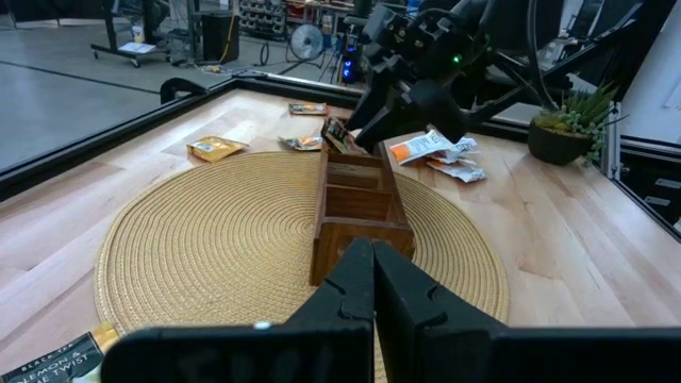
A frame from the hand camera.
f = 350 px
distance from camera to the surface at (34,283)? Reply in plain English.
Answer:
Relative to the camera, the surface at (34,283) sits at a depth of 250 mm.
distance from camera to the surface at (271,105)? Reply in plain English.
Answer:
Relative to the camera, the surface at (271,105) sits at a depth of 675 mm.
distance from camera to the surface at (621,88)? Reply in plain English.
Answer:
Relative to the camera, the surface at (621,88) sits at a depth of 660 mm.
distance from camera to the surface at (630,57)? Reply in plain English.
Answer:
Relative to the camera, the surface at (630,57) sits at a depth of 639 mm.
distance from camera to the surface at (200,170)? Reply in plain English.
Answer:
Relative to the camera, the surface at (200,170) sits at a depth of 417 mm.
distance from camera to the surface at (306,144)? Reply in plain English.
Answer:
Relative to the camera, the surface at (306,144) sits at a depth of 525 mm.
